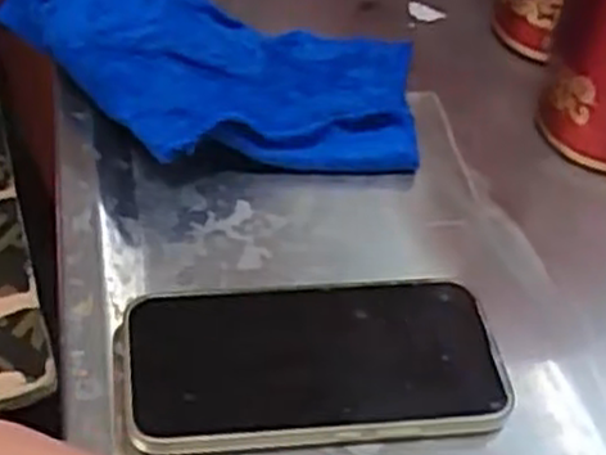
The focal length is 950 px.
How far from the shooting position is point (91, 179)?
18.29 inches

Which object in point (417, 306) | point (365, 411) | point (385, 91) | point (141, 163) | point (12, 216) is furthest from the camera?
point (12, 216)

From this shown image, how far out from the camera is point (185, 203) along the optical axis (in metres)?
0.466

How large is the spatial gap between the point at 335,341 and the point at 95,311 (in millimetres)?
106

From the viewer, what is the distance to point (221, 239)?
45.5 cm

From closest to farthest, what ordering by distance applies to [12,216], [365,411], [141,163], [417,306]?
[365,411] → [417,306] → [141,163] → [12,216]

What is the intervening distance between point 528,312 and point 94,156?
23.0 cm

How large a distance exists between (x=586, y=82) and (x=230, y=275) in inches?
7.95

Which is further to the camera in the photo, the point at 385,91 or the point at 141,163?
the point at 385,91

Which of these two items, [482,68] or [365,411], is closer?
[365,411]

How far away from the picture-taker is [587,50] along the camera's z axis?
0.493 meters

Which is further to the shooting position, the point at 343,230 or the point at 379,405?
the point at 343,230

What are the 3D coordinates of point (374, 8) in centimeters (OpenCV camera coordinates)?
(4.3, -13.3, 57.9)

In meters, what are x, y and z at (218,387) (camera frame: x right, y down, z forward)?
(-0.034, 0.065, 0.386)

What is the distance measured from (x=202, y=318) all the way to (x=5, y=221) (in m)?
0.295

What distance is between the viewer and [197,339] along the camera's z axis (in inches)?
15.87

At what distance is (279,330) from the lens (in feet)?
1.349

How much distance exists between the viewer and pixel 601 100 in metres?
0.481

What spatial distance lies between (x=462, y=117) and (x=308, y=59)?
0.322 ft

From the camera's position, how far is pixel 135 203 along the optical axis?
464 mm

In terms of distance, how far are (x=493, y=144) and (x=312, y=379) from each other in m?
0.213

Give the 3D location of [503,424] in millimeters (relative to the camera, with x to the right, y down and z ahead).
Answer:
(82, 80, 398)

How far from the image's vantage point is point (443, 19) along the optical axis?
22.90 inches
